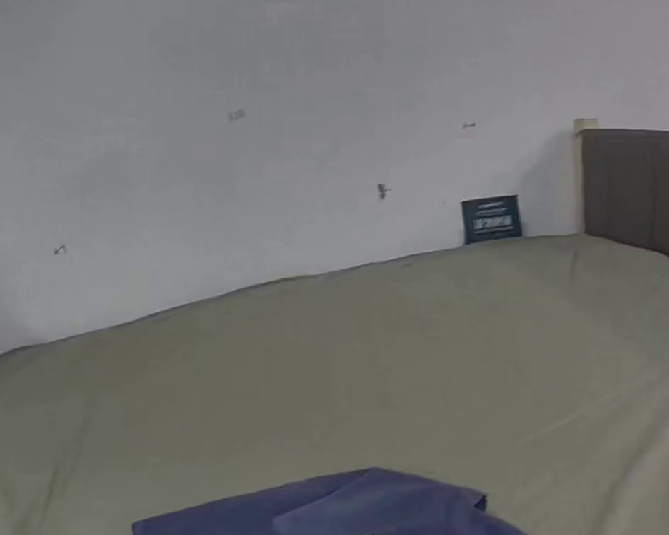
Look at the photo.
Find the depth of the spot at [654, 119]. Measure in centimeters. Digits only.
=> 103.6
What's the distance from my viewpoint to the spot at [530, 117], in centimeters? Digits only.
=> 105.0
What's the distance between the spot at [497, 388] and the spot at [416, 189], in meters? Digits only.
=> 0.755
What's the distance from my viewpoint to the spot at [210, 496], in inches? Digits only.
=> 14.1
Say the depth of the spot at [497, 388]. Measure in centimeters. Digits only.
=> 43.9
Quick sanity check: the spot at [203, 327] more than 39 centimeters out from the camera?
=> yes
